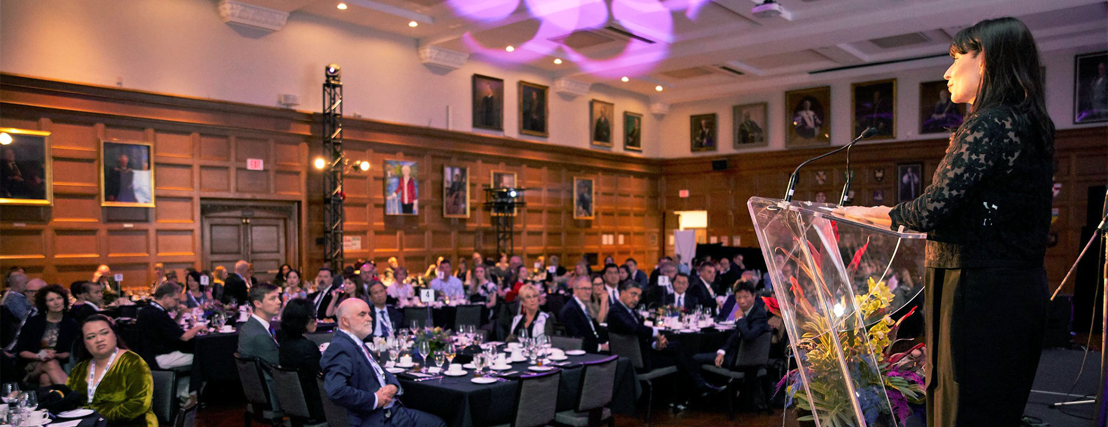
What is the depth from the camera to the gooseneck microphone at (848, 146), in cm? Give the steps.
Edge pixels: (788, 179), (878, 132)
Real size across the line of sight ≈ 27.2 cm
Size in pixels = √((878 - 788)² + (179 - 132)²) = 102 px
Focal length ≈ 730 px
Distance from the camera = focal length × real size / size in pixels = 730 × 27.2 / 102 = 194.7 cm
